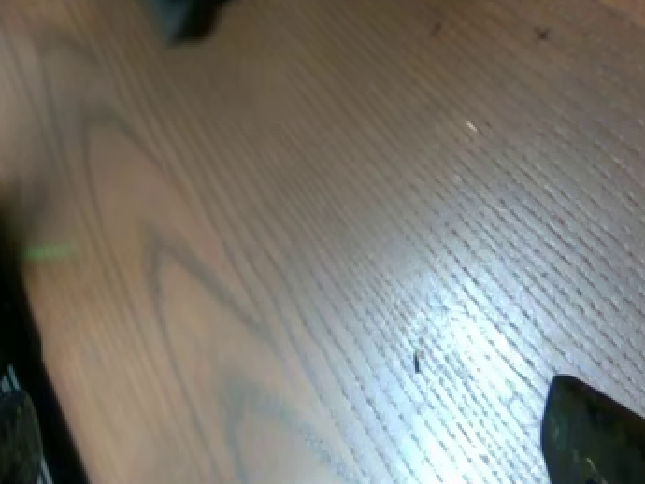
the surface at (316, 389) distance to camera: 25.5 centimeters
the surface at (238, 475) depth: 28.9 centimeters
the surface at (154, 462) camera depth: 33.7 centimeters
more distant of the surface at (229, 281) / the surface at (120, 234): The surface at (120, 234)
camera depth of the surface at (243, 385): 28.6 centimeters
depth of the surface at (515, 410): 20.0 centimeters
